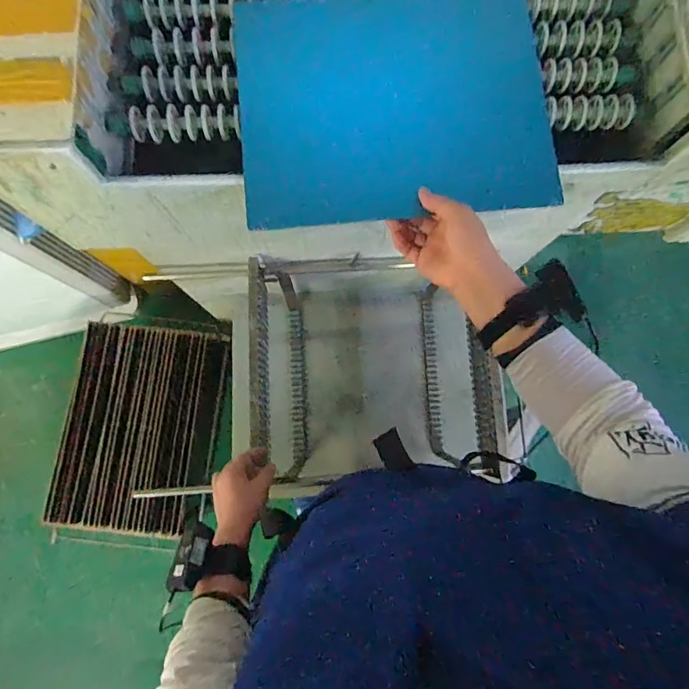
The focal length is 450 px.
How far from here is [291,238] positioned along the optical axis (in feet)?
2.665

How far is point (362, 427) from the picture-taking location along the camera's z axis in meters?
1.001

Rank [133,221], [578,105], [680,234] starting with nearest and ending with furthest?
[578,105] → [133,221] → [680,234]

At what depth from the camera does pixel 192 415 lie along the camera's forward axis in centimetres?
118.2

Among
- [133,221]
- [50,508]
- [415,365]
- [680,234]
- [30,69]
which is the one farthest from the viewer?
[50,508]

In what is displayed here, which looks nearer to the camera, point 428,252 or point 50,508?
point 428,252

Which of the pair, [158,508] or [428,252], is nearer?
[428,252]

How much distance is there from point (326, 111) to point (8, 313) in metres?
1.494

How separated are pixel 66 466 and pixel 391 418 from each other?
0.838m

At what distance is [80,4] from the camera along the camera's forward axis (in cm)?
50.1

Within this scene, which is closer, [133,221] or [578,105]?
[578,105]

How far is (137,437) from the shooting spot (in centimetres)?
116.0

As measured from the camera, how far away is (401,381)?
100.9cm

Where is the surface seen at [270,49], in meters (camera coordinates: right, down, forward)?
(-0.097, -0.386, 0.584)

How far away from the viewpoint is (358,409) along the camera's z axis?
1007 millimetres

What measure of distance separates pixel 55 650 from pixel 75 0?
70.92 inches

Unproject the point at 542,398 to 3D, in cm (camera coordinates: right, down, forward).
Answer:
(20.1, 5.4, 45.2)

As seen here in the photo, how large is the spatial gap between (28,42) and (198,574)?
609mm

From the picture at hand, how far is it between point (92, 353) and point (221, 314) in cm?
34.1

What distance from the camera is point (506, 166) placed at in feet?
1.848

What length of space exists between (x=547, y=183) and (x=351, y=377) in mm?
590

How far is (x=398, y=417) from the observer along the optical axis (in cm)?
100.0

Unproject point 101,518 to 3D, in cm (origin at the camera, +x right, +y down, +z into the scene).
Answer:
(-61.1, 43.8, 112.3)
